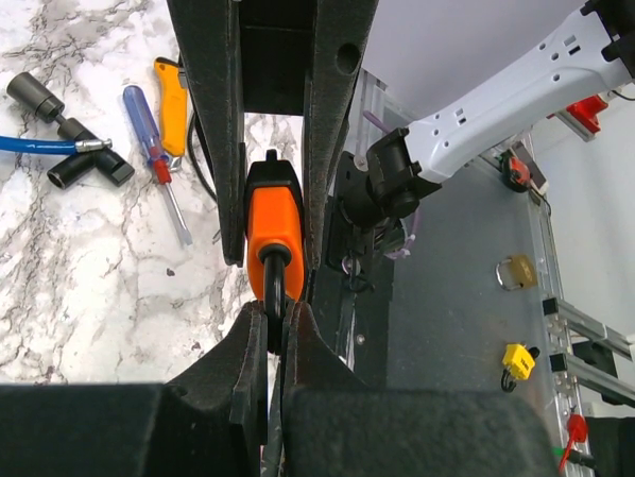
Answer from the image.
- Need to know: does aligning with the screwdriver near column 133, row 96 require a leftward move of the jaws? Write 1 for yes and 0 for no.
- 1
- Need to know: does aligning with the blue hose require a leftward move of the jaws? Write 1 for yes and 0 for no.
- 1
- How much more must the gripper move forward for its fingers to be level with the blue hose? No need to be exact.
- approx. 0.24m
